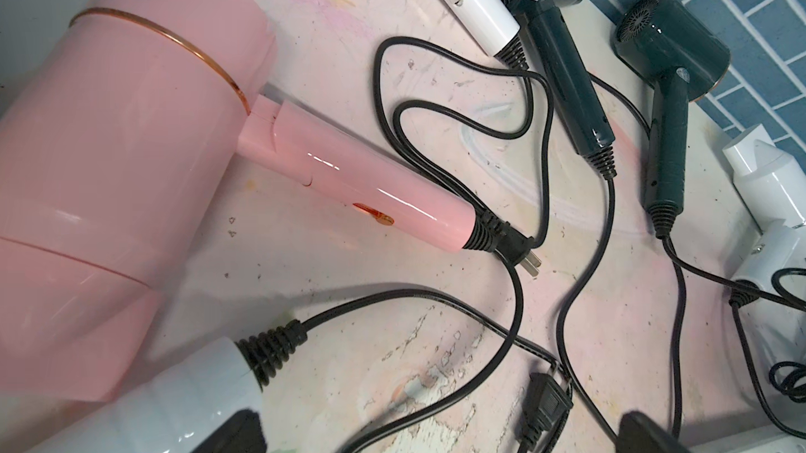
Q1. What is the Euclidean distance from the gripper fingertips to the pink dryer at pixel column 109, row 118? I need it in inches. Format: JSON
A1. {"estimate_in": 5.6}

